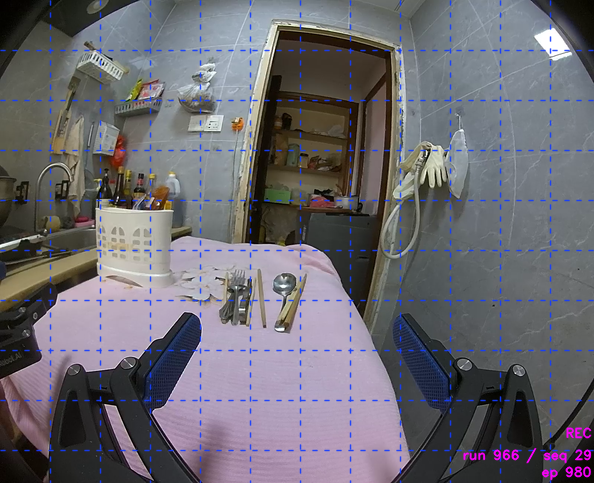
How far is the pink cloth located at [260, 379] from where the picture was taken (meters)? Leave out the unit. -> 0.185
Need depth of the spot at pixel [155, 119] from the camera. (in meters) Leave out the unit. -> 0.880
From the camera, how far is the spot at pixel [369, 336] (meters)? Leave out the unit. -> 0.285
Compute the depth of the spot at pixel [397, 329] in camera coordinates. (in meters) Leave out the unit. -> 0.104
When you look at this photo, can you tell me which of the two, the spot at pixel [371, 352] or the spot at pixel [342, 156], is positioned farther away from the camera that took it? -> spot at pixel [342, 156]
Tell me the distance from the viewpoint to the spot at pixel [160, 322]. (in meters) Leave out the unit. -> 0.238
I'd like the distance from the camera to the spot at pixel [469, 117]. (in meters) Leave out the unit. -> 0.553
